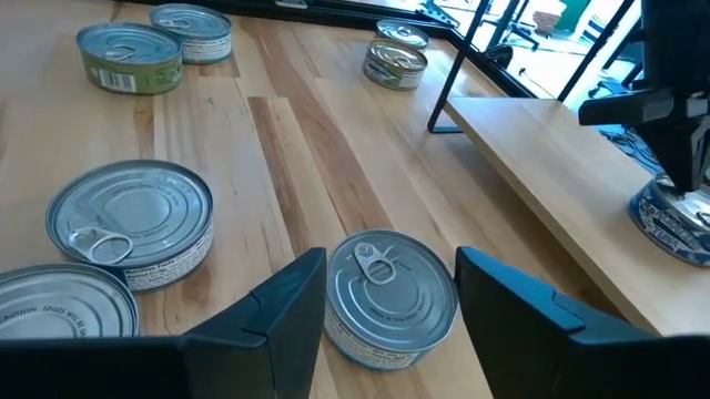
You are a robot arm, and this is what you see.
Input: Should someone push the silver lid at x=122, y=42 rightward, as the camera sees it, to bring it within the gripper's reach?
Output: yes
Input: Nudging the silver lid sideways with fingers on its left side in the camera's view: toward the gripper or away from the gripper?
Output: toward the gripper
